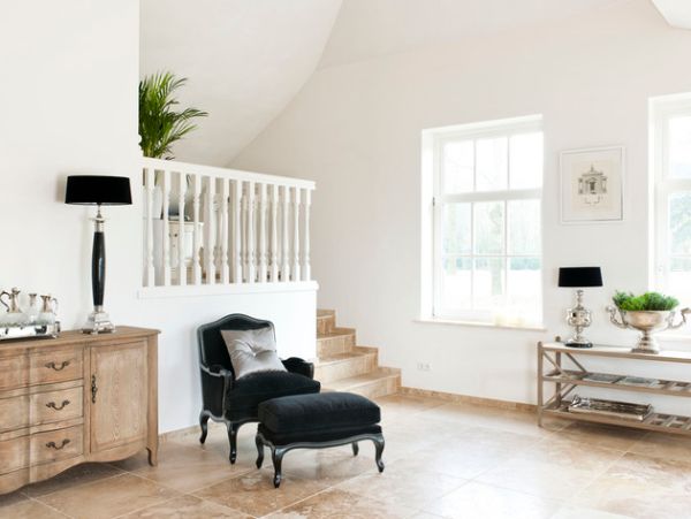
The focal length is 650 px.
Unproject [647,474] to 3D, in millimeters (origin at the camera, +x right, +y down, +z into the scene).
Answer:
(1882, 1341, 4078)

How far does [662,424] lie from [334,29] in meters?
4.73

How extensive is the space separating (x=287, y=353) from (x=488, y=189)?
2.41 metres

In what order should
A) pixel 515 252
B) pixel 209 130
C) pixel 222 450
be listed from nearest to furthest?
pixel 222 450
pixel 515 252
pixel 209 130

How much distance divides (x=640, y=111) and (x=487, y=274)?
1.92 m

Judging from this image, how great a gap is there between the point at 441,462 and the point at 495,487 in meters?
0.54

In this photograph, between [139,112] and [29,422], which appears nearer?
[29,422]

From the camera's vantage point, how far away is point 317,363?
19.9 feet

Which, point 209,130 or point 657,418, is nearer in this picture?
point 657,418

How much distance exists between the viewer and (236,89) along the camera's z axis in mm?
6723

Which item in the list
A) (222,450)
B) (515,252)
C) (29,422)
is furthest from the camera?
(515,252)

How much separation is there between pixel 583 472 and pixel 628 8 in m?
3.59

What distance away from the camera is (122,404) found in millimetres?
3979

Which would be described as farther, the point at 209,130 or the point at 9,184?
the point at 209,130

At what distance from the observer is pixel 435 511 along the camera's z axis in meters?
3.47

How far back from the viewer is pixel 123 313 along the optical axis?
4.53 meters

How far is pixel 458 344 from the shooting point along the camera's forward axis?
241 inches

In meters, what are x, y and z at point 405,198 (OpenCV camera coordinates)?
(0.59, -0.60, 6.44)

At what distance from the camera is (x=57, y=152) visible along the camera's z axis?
415 centimetres

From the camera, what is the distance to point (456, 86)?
6121mm

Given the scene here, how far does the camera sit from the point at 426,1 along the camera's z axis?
6031mm

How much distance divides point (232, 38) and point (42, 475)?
13.7 feet

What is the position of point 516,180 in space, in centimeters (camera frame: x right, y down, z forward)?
(156, -73, 598)
